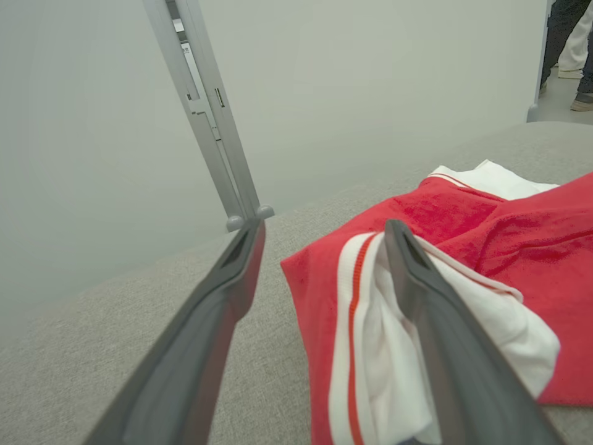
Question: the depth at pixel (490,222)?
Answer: 19.6 cm.

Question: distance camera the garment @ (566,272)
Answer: Estimated at 17.2 cm.

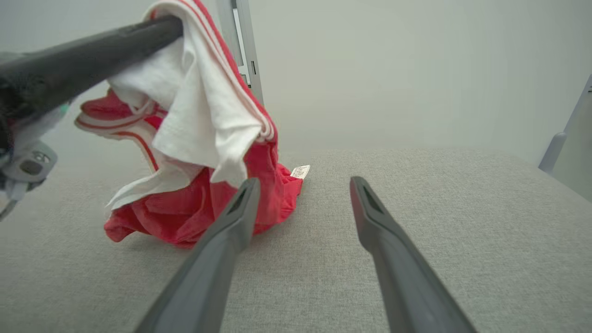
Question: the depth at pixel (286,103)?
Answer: 70.5 cm.

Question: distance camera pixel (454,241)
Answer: Estimated at 22.8 cm.

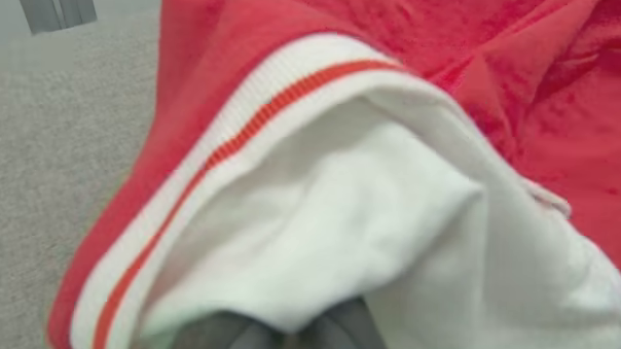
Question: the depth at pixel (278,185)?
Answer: 8.5 cm.

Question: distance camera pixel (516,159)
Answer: Estimated at 17.2 cm.

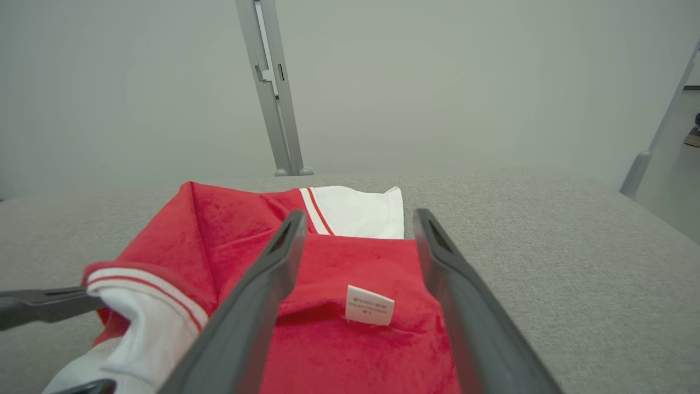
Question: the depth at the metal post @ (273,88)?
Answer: 65.4 cm.

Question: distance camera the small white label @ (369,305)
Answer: Estimated at 15.2 cm.

